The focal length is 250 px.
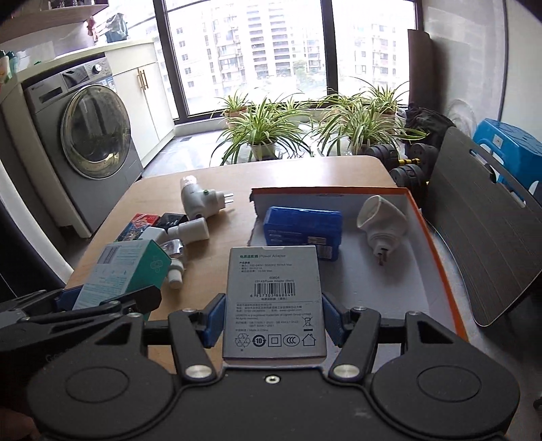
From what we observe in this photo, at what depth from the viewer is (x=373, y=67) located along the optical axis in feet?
4.589

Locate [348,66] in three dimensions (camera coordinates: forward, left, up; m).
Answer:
(1.431, -0.539, 1.212)

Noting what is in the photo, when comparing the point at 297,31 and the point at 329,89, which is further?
the point at 329,89

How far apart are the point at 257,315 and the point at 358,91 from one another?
1894mm

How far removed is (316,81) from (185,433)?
6.361 ft

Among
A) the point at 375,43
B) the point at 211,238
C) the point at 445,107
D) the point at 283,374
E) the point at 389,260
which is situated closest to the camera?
the point at 283,374

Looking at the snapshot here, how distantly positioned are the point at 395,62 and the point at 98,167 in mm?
1974

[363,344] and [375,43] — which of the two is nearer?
[363,344]

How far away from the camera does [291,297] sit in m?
0.128

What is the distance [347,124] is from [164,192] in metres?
0.874

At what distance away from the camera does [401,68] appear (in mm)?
1351

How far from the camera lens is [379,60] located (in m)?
1.352

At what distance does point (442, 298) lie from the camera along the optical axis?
0.204 m

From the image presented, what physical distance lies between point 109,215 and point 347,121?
39.81 inches

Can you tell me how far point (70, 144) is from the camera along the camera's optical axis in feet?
2.494

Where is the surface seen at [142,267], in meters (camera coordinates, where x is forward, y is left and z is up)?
(0.161, 0.091, -0.020)

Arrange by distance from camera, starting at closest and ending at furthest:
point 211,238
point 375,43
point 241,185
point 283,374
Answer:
point 283,374 → point 211,238 → point 241,185 → point 375,43

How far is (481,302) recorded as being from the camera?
20.11 inches

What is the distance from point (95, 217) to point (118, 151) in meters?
0.352

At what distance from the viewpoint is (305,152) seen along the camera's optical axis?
1.172m

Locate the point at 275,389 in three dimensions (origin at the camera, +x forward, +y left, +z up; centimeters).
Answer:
(5.1, -0.1, -3.5)

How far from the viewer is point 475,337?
1.629ft

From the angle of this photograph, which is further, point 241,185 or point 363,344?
point 241,185
